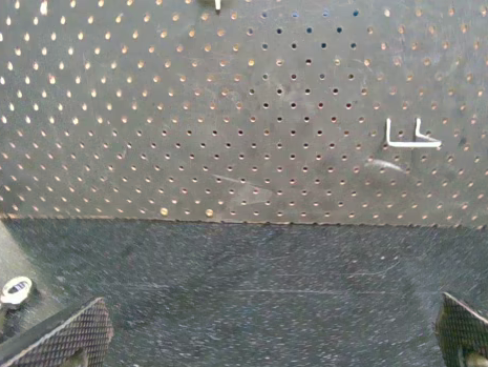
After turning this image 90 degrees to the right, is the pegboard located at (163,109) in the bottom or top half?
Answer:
top
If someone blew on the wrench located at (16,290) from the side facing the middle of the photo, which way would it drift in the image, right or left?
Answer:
left
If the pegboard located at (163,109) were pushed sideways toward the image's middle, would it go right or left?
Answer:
right
